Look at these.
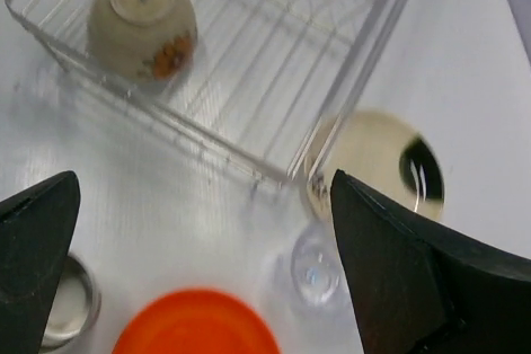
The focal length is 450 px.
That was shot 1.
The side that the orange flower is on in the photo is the left.
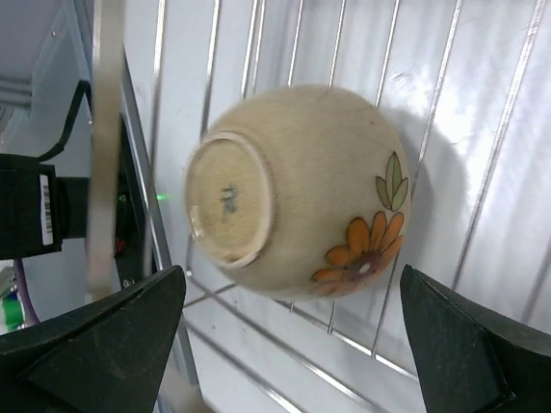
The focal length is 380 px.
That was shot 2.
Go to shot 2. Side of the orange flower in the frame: right.
